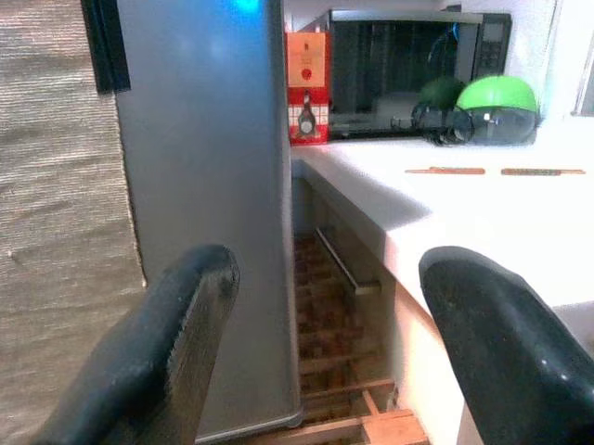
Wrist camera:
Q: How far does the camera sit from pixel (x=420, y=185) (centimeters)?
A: 50.6
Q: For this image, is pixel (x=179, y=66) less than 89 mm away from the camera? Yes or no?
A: no
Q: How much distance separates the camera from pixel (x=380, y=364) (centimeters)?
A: 40.1
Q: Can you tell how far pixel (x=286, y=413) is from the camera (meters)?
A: 0.304
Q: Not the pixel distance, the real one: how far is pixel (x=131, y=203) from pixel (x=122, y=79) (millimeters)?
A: 67
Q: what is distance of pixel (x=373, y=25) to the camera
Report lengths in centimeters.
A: 81.7
